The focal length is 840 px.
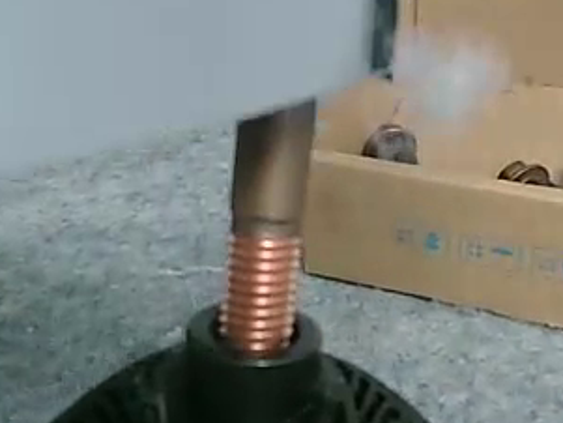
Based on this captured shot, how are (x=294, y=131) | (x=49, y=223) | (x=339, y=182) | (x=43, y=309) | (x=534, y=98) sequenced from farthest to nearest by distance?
(x=534, y=98) > (x=49, y=223) > (x=43, y=309) > (x=339, y=182) > (x=294, y=131)

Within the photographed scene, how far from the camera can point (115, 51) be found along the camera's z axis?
6.3 centimetres

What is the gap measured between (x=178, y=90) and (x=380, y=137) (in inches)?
10.34

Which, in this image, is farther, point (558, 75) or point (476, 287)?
point (558, 75)

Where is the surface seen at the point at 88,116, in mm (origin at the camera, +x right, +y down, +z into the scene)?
(-14, -7, 60)

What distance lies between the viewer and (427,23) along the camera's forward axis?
38.2 cm

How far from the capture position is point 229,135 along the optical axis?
376 millimetres

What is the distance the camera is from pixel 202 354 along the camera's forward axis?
11.2 centimetres

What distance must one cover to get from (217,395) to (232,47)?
52 millimetres

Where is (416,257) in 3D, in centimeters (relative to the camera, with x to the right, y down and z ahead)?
(4.3, 1.5, 27.0)

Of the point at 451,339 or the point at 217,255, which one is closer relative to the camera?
the point at 451,339

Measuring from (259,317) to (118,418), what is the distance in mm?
22

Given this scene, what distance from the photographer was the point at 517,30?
370 millimetres

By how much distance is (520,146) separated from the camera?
0.34 meters

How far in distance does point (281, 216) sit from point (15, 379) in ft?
0.62

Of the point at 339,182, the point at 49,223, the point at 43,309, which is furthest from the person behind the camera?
the point at 49,223

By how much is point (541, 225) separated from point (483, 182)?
2.1cm

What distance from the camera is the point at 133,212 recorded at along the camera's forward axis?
13.25 inches

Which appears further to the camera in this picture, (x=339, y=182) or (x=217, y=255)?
(x=217, y=255)

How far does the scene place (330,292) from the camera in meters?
0.29

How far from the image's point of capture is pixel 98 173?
0.36m

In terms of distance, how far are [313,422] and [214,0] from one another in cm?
6.4

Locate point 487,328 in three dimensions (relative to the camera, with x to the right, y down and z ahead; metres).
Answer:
(0.066, 0.037, 0.269)
